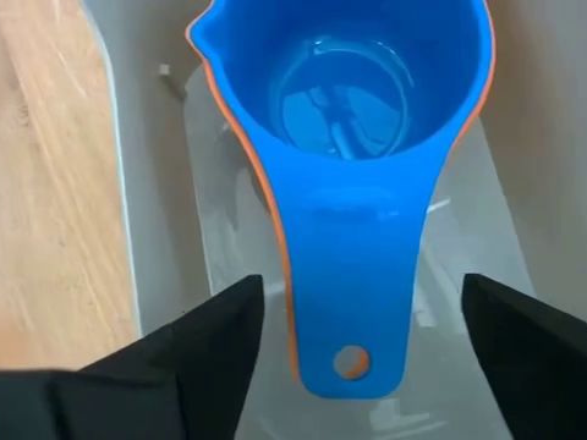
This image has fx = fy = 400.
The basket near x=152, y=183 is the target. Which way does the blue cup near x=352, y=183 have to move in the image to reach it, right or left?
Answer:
Left
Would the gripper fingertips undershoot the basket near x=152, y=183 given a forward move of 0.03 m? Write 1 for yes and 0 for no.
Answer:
0
